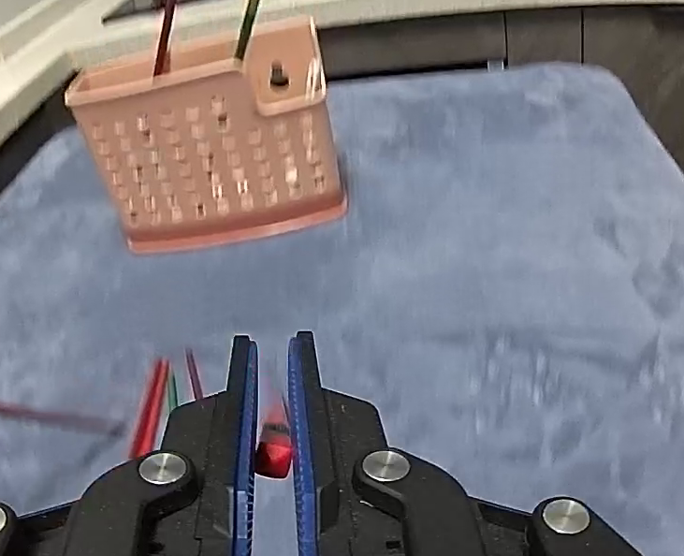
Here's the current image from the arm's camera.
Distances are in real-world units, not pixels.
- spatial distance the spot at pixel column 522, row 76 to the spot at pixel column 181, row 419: 58.6 centimeters
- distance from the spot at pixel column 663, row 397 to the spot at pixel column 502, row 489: 11.0 centimeters
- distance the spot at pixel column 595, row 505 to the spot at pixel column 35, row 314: 42.0 centimeters
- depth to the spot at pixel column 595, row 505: 25.8 centimeters
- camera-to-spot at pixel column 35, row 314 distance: 42.4 centimeters
